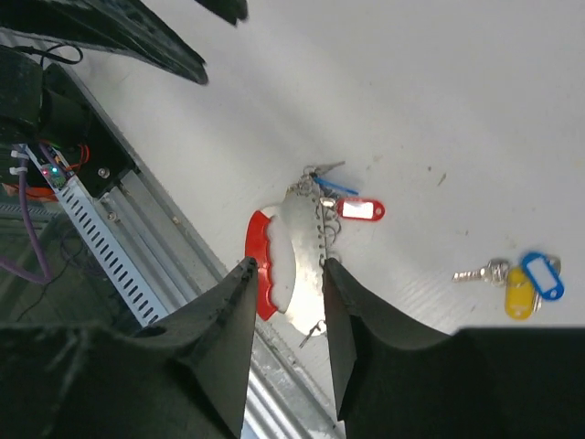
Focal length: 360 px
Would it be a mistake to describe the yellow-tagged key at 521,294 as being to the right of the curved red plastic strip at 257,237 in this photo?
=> no
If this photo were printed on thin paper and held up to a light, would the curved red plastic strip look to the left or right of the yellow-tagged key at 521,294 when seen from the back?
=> right
